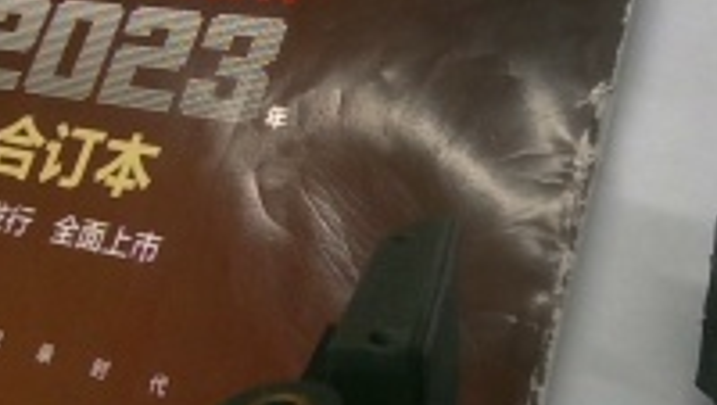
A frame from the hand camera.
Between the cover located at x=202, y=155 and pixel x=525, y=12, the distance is 6.5 centimeters.
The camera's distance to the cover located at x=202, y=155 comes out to 15.3 centimeters.
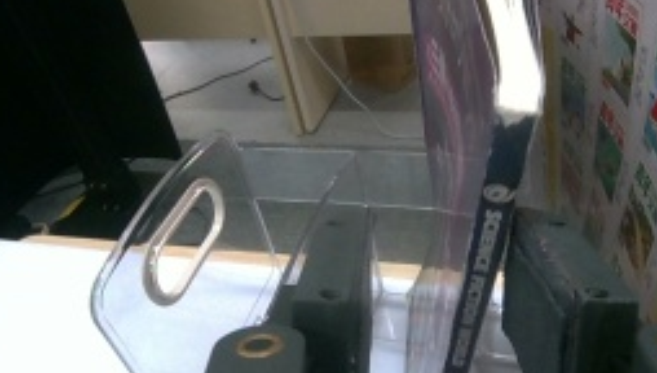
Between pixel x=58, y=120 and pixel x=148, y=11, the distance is 44.8 centimeters.
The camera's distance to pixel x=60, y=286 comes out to 49.0 centimeters.
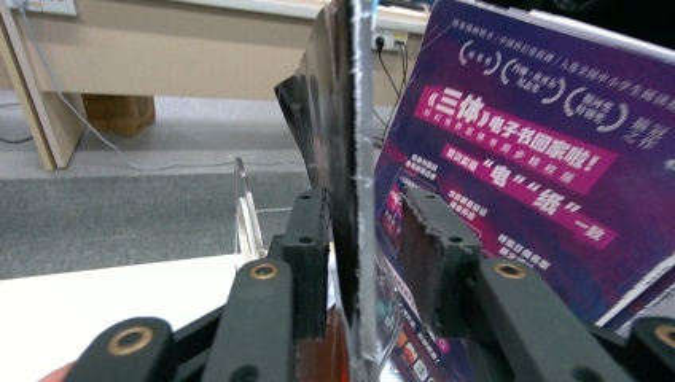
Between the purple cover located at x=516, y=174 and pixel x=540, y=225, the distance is 3.2 centimeters.
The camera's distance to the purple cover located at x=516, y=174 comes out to 19.9 centimeters.
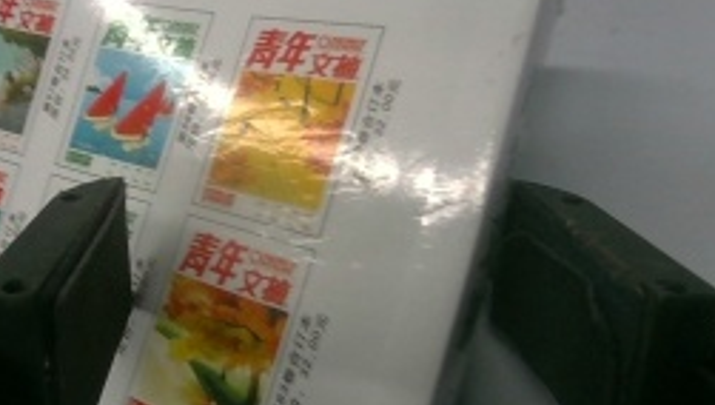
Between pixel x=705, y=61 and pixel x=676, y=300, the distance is 6.2 centimeters.
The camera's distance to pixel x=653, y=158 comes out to 11.3 centimeters.
